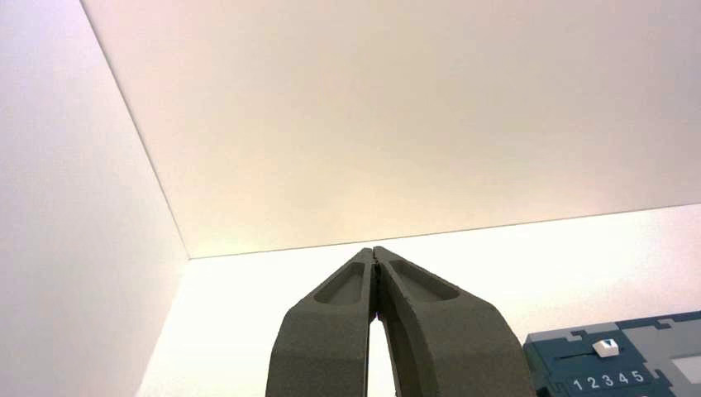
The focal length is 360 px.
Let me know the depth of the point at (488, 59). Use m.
0.492
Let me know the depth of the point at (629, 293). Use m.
0.525
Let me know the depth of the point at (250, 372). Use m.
0.469
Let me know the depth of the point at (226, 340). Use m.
0.511
